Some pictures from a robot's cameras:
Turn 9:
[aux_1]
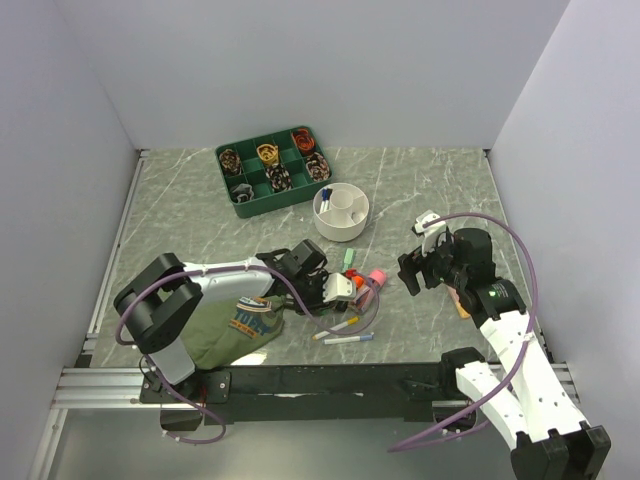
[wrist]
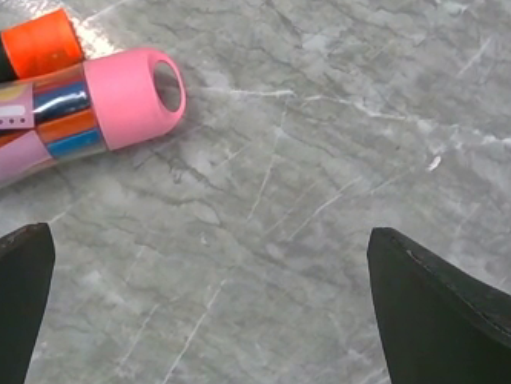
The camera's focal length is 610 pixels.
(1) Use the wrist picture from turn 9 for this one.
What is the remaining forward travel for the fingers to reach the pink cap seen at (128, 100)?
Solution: 4.3 inches.
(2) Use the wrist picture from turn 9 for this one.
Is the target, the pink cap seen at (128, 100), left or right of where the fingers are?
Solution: Left.
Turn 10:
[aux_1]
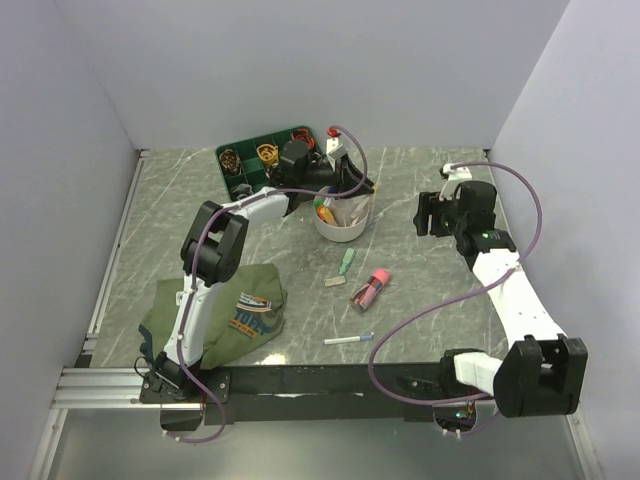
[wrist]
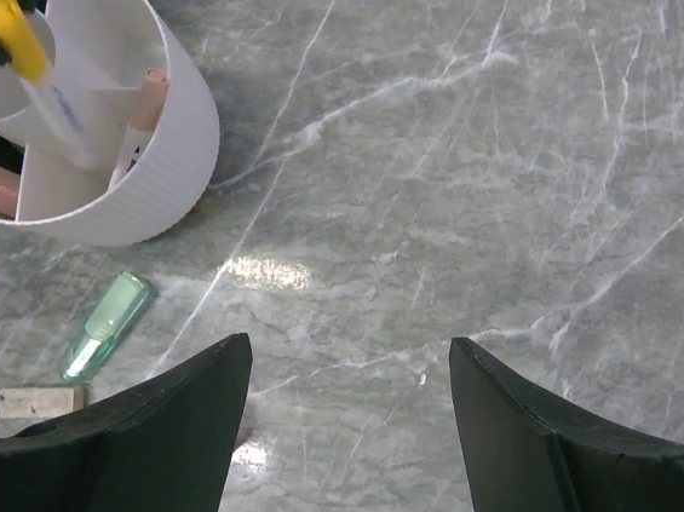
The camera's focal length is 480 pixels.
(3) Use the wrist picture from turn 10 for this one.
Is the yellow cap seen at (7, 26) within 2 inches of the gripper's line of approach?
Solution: No.
